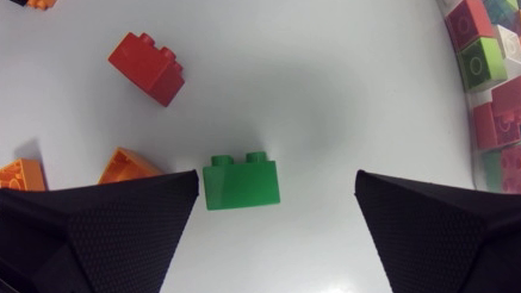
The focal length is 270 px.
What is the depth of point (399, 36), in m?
0.174
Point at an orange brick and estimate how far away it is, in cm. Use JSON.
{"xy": [128, 167], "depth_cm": 12.9}
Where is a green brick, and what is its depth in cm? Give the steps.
Location: (239, 182)
Edges: (204, 184), (276, 177)
Size in the image = sqrt((276 - 204)**2 + (184 - 177)**2) = 72 px
Real size ~ 3.1 cm
Depth = focal length * real size / size in the image = 270 * 3.1 / 72 = 11.6 cm
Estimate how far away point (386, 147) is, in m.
0.154
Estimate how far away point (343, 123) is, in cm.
15.5
